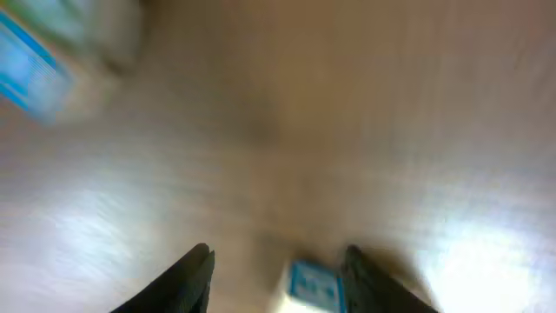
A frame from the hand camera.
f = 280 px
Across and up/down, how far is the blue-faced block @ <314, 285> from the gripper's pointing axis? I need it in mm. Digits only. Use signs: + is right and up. [20, -46]
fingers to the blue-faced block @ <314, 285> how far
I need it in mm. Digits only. 58
